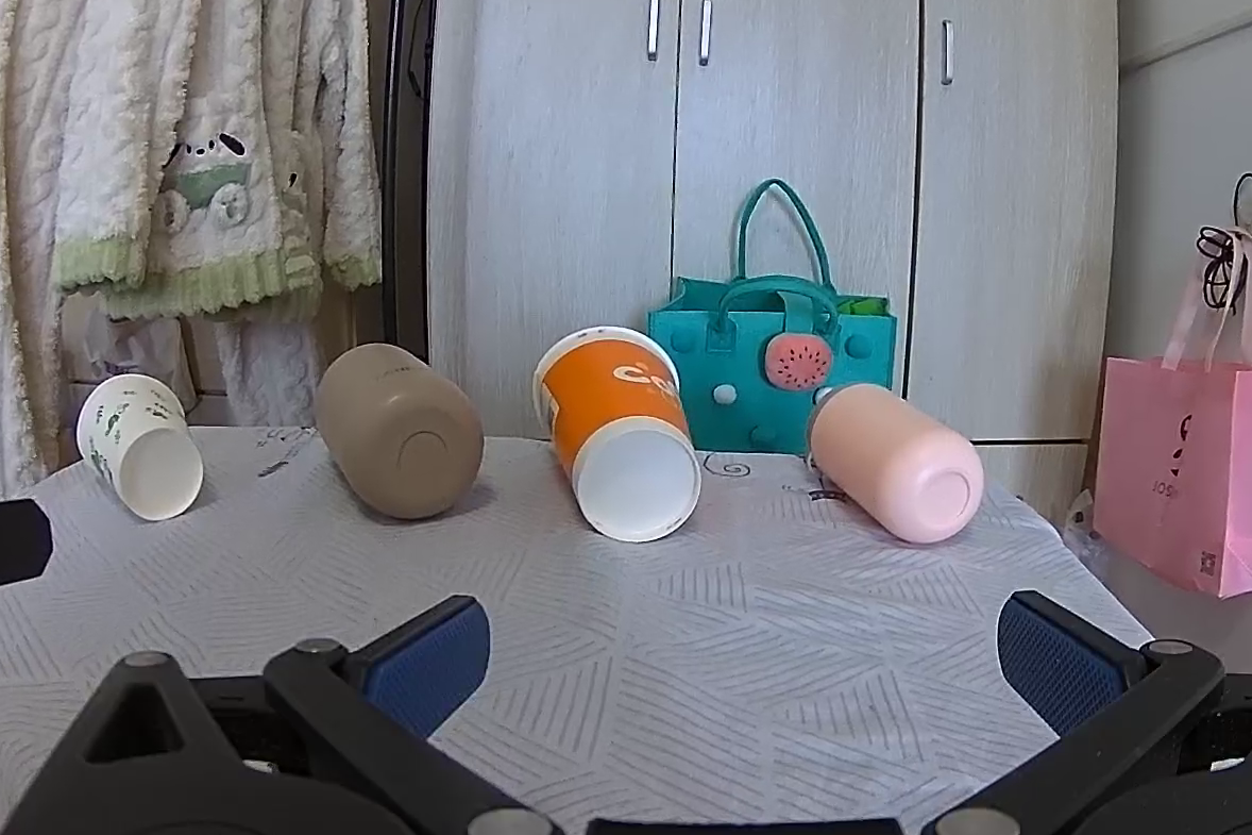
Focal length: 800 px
Operator: Which side of the orange paper cup, right or left, should a spoon go if it must sit between the orange paper cup and the tan bottle at (400,431) in the picture? Answer in JSON.
Robot: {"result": "left"}
Operator: Does a tool sliding straight from the pink bottle at (895,463) to the tan bottle at (400,431) move toward the image's left edge? Answer in JSON.
Robot: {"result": "yes"}
Operator: Sliding the orange paper cup straight sideways in the image until it meets the pink bottle at (895,463), which direction would it travel: left or right? Answer in JSON.
Robot: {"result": "right"}
Operator: Suppose the picture is shown in a mirror. Does the pink paper bag at (1188,468) then appear on the left? Answer in JSON.
Robot: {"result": "yes"}
